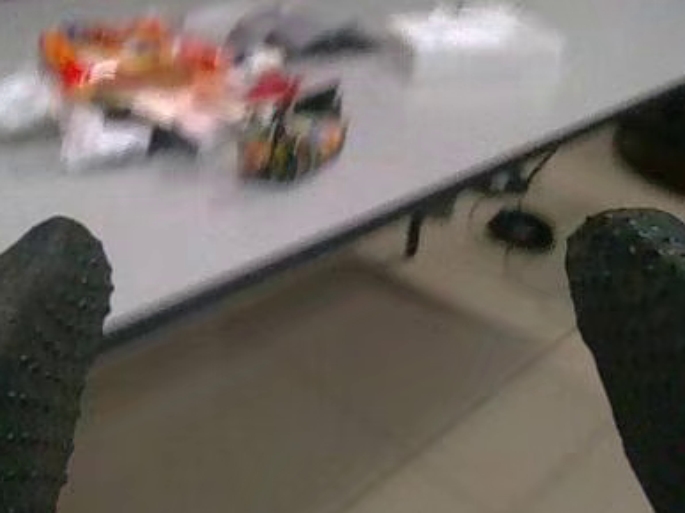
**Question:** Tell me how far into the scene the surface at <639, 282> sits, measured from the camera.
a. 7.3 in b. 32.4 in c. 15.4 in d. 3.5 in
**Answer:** d.

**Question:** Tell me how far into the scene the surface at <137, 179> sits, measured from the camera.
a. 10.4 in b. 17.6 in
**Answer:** b.

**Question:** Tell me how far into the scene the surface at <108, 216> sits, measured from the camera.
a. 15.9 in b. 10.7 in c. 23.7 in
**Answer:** a.

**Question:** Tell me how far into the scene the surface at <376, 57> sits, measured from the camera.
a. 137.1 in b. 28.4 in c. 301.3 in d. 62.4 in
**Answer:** b.

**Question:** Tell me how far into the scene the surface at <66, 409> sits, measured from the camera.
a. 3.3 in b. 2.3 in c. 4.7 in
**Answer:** a.

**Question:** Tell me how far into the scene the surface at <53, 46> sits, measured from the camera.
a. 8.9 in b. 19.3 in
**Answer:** b.

